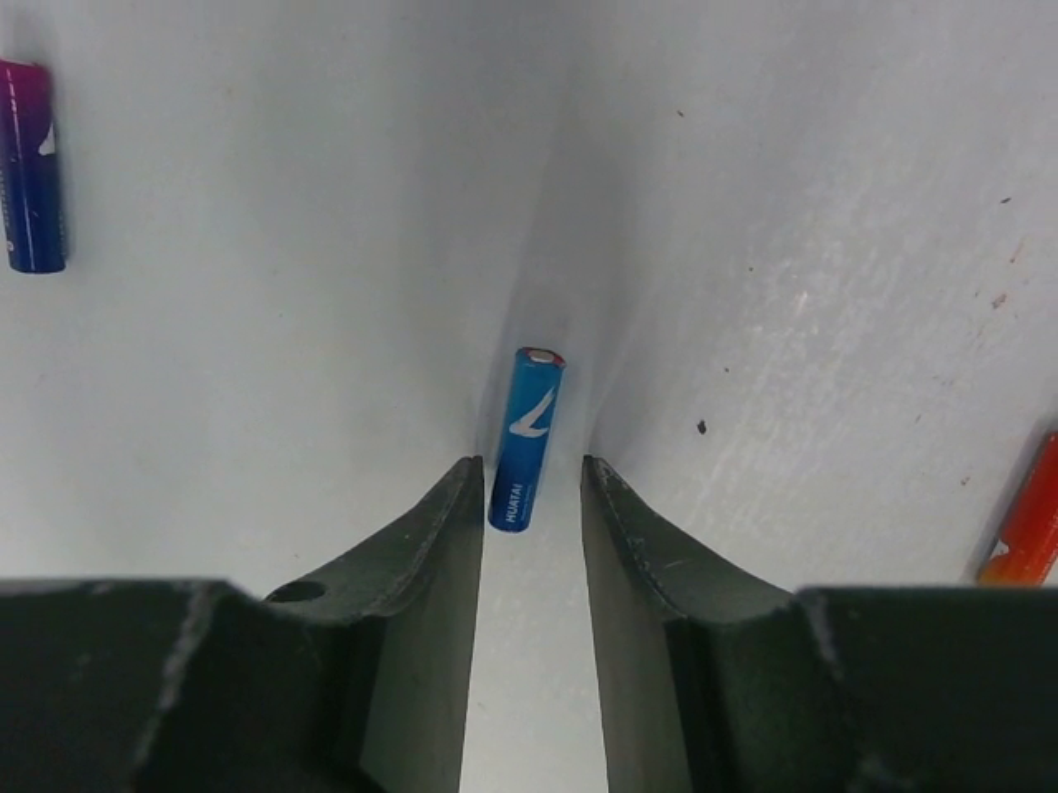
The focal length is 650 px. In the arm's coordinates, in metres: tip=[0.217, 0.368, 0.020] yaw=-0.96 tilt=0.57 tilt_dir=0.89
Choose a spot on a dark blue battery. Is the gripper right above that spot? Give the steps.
Dark blue battery: at (538, 367)
Going straight down, the gripper lands at: (530, 473)
Gap right in the image ≈ 0.003 m
Gap up in the image ≈ 0.027 m
Image right, in the arm's axes = (cos(yaw), sin(yaw)) = (cos(-0.96), sin(-0.96)) = (0.574, -0.819)
Image up, in the arm's axes = (-sin(yaw), cos(yaw)) = (0.819, 0.574)
Move = gap right × image right + gap up × image up = 0.003 × (0.574, -0.819) + 0.027 × (0.819, 0.574) = (0.024, 0.013) m
Goal = tip + move = (0.217, 0.368) + (0.024, 0.013) = (0.241, 0.381) m
Length of the move = √(0.024² + 0.013²) = 0.027 m
Lined up (within 0.02 m)? 0.027 ≥ 0.02, so no
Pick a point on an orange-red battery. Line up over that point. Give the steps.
Orange-red battery: at (1027, 546)
Going straight down, the gripper lands at: (530, 473)
Gap right in the image ≈ 0.108 m
Gap up in the image ≈ -0.010 m
Image right, in the arm's axes = (cos(yaw), sin(yaw)) = (cos(-0.96), sin(-0.96)) = (0.574, -0.819)
Image up, in the arm's axes = (-sin(yaw), cos(yaw)) = (0.819, 0.574)
Move = gap right × image right + gap up × image up = 0.108 × (0.574, -0.819) + (-0.010) × (0.819, 0.574) = (0.054, -0.094) m
Goal = tip + move = (0.217, 0.368) + (0.054, -0.094) = (0.271, 0.274) m
Length of the move = √(0.054² + (-0.094)²) = 0.108 m
Already lined up (within 0.02 m)? 0.108 ≥ 0.02, so no
